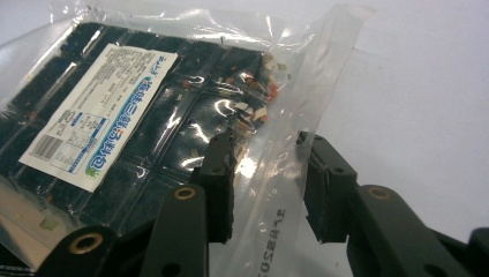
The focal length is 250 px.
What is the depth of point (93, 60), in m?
0.172
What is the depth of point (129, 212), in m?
0.118
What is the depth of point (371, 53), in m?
0.158
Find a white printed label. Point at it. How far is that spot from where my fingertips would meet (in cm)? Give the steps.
Where the fingertips would meet: pixel (263, 152), depth: about 11.2 cm
White printed label: pixel (97, 118), depth: about 14.7 cm
Forward = object depth - fingertip depth = 14.7 - 11.2 = 3.5 cm
Right of the fingertips: about -9.5 cm
Down from the fingertips: about -1.8 cm
Total distance = sqrt(forward^2 + right^2 + down^2) = sqrt(3.5^2 + (-9.5)^2 + (-1.8)^2) = 10.3 cm
